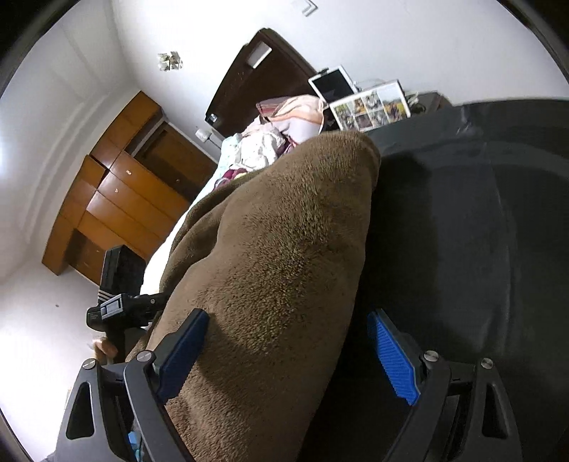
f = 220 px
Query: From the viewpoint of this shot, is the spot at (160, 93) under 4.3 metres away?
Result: Yes
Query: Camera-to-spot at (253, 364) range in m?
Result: 0.087
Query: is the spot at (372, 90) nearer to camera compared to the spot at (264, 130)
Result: Yes
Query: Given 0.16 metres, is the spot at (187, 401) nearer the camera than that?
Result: Yes
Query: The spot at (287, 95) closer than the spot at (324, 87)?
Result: No
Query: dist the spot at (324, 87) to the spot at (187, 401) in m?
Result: 0.955
